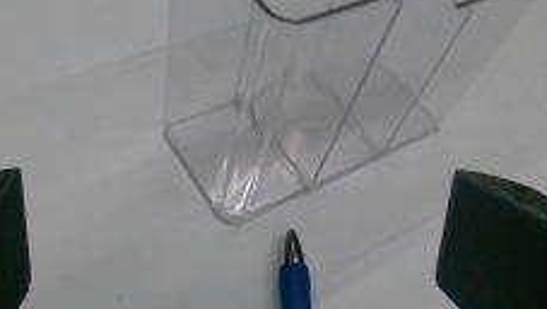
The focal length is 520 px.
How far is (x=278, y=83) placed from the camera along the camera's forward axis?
0.511ft

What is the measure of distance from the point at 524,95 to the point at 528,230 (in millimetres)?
226

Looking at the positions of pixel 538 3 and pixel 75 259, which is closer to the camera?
pixel 75 259

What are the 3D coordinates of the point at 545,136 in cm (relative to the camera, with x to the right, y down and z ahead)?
(13.1, -0.8, 27.6)

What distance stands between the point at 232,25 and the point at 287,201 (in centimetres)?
9.5

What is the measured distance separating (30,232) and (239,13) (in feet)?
0.390

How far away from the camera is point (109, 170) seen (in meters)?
0.217

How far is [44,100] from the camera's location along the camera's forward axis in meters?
0.233

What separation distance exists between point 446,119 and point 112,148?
0.163m

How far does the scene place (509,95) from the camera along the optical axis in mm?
289

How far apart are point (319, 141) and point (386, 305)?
69 millimetres

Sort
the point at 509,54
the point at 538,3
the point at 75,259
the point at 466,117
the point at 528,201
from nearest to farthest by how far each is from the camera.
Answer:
the point at 528,201 → the point at 75,259 → the point at 466,117 → the point at 509,54 → the point at 538,3

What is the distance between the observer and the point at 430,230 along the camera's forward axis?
0.233 m

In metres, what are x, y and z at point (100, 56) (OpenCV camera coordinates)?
(-0.087, -0.049, 0.257)

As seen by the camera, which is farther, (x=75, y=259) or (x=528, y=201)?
(x=75, y=259)

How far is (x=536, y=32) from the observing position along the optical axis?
1.080 feet

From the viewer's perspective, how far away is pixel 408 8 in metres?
0.164

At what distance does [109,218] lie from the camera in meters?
0.204

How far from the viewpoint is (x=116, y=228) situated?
0.202 metres

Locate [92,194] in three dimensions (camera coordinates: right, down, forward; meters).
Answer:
(-0.075, 0.016, 0.209)

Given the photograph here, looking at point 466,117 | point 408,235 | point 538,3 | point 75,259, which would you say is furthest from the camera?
point 538,3

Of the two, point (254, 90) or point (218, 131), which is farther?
point (218, 131)

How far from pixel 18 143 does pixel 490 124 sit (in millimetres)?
224
